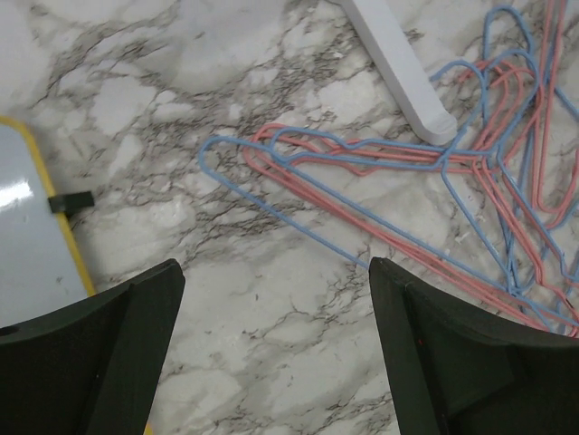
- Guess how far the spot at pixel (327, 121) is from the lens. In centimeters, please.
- It's roughly 33.8 cm from the lens.
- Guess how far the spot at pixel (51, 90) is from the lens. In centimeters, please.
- It's roughly 29.5 cm from the lens.
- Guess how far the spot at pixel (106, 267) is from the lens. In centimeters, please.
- It's roughly 31.2 cm from the lens.
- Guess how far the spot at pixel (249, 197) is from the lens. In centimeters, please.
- It's roughly 31.3 cm from the lens.
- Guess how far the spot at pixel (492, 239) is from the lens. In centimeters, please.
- It's roughly 37.7 cm from the lens.
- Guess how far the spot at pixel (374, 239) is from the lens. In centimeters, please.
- It's roughly 35.3 cm from the lens.
